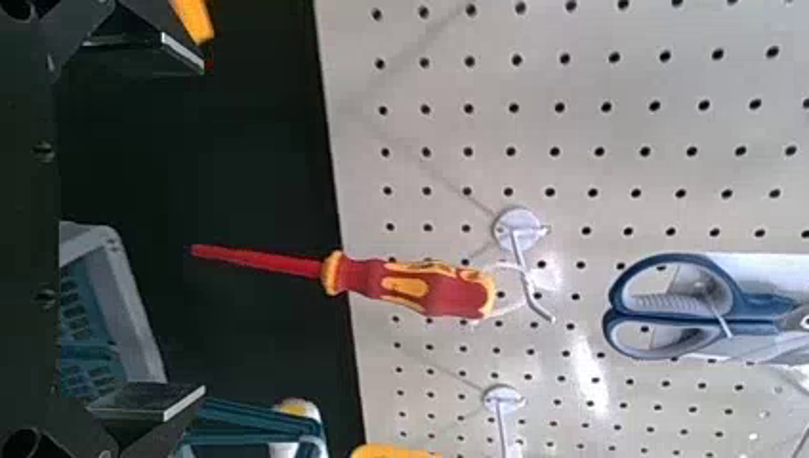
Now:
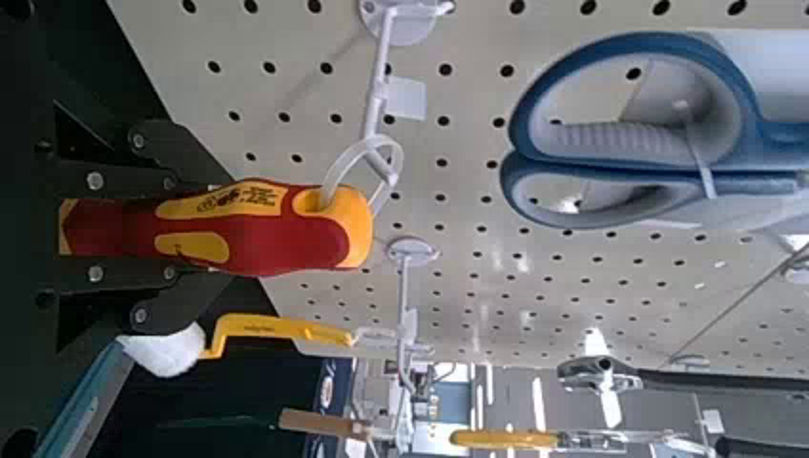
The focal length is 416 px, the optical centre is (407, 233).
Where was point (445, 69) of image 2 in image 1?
[541, 264]
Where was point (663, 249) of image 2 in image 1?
[710, 396]
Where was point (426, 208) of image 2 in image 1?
[518, 361]
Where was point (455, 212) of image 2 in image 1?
[540, 364]
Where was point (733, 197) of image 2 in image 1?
[742, 336]
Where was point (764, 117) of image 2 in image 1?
[743, 291]
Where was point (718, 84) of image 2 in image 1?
[714, 275]
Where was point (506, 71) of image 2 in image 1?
[580, 265]
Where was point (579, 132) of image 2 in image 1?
[647, 299]
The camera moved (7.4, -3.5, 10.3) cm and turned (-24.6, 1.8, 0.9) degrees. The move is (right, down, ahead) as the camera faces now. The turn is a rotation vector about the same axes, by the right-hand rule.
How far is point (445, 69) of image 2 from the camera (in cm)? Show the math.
In image 1: (541, 264)
Lens distortion: small
Corrected for the turn = (541, 264) rotated by (24.6, -1.8, -0.9) degrees = (534, 77)
Disparity in x = 534 - 445 = 89 px
Pixels from centre = 534 - 407 = 127 px
Depth = (focal length * move right - pixels from centre * move ahead) / disparity = (416 * 7.4 - 127 * 10.3) / 89 = (3078.4 - 1308.1) / 89 = 1770.3 / 89 = 19.9 cm
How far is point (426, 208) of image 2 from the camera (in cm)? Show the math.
In image 1: (518, 361)
Lens distortion: small
Corrected for the turn = (518, 361) rotated by (24.6, -1.8, -0.9) degrees = (501, 176)
Disparity in x = 501 - 426 = 75 px
Pixels from centre = 501 - 407 = 94 px
Depth = (focal length * move right - pixels from centre * move ahead) / disparity = (416 * 7.4 - 94 * 10.3) / 75 = (3078.4 - 968.2) / 75 = 2110.2 / 75 = 28.1 cm
